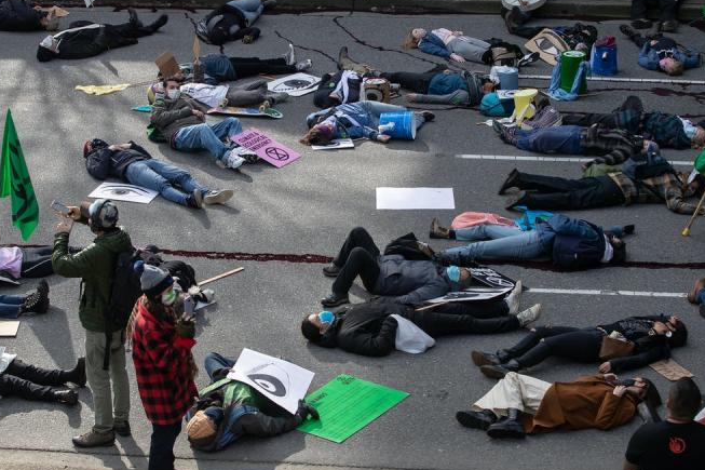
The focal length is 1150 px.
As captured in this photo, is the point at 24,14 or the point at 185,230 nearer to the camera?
the point at 185,230

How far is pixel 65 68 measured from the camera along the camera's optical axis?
53.0ft

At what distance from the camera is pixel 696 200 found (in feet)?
40.6

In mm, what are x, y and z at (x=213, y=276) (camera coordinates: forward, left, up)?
(11113, 1344, -396)

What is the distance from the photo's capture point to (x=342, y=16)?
711 inches

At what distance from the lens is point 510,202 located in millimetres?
12375

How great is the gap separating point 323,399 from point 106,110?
274 inches

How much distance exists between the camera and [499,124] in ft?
46.0

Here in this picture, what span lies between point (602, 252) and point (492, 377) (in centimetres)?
233

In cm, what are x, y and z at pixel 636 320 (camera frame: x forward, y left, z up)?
(986, -243, -73)

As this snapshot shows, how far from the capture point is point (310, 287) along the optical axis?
430 inches

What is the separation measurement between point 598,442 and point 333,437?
2.00m

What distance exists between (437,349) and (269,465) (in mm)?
2076

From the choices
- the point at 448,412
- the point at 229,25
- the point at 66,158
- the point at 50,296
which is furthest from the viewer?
the point at 229,25

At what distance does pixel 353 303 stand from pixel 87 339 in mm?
3004

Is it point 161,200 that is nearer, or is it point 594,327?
point 594,327

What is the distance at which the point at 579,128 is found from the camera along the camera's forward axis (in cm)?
1364

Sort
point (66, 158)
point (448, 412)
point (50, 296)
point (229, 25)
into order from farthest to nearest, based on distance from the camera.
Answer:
point (229, 25), point (66, 158), point (50, 296), point (448, 412)

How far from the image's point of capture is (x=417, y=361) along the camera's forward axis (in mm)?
9739

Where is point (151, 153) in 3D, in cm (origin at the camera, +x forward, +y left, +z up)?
(1367, 239, 96)

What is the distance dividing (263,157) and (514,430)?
5.77 meters

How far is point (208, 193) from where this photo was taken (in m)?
12.5

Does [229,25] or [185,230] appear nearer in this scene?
[185,230]
